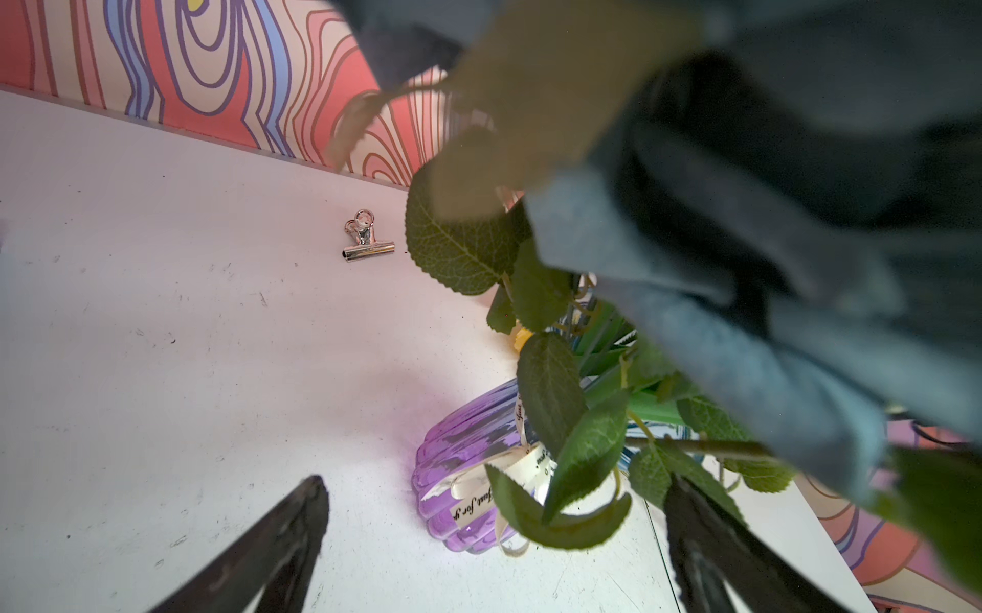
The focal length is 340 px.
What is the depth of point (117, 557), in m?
0.20
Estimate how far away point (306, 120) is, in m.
0.46
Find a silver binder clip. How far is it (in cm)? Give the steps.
Pixel: (366, 248)
Edges: (360, 210), (370, 256)
Size in the image = sqrt((370 - 360)^2 + (256 - 210)^2) = 47 px
True size: about 5.5 cm
Depth = focal length * true size / size in the image = 340 * 5.5 / 47 = 39.8 cm
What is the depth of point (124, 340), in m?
0.26
